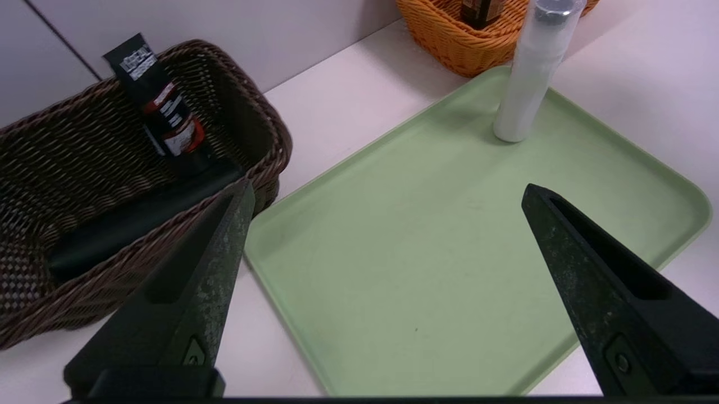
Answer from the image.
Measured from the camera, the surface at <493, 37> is 36.0 cm away.
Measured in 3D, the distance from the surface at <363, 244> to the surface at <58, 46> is 32.3 cm.
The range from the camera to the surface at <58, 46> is 31.3 cm.
